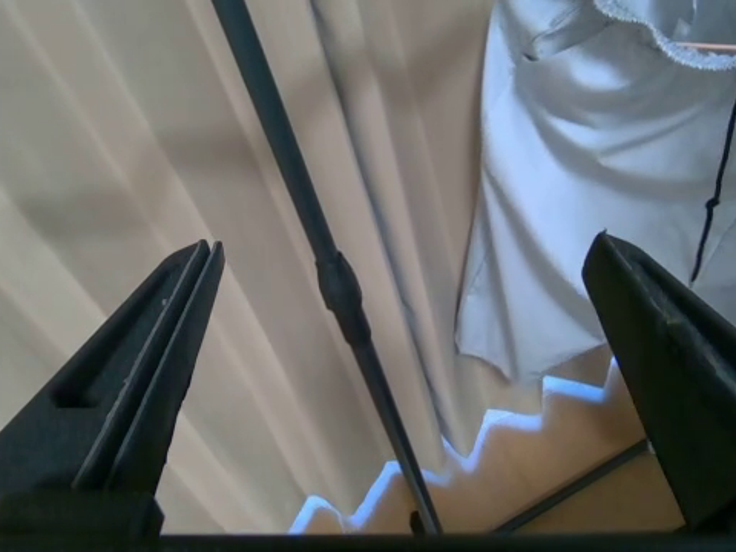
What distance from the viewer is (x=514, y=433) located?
1150 millimetres

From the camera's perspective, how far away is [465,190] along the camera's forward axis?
0.766 metres

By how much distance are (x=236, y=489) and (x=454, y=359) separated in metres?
0.469

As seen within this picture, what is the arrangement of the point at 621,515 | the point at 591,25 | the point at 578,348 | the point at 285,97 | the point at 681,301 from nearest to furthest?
the point at 681,301 → the point at 591,25 → the point at 285,97 → the point at 578,348 → the point at 621,515

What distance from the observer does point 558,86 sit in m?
0.530

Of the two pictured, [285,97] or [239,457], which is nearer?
[285,97]

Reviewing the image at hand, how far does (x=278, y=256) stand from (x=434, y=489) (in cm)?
68.1

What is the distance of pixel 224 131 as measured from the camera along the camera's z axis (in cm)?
60.3

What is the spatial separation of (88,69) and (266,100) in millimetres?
269

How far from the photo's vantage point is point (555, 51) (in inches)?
19.99

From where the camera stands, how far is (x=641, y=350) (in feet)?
0.460

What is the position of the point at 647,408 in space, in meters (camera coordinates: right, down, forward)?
(0.077, 0.036, 0.138)

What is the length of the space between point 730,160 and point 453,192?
1.238ft

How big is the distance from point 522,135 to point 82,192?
0.513 metres

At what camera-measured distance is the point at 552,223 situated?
0.625m

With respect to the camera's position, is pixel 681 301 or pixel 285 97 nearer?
pixel 681 301

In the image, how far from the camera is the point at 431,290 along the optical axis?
0.809m

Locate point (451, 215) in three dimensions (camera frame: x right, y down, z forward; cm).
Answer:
(13.2, -9.7, 80.2)

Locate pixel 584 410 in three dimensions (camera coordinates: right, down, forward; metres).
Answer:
(0.493, 0.304, 1.147)

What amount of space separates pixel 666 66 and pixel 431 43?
28.9 cm

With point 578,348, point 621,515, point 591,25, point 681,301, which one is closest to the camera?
point 681,301

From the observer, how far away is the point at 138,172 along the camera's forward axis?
57.2cm

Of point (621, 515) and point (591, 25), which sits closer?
point (591, 25)
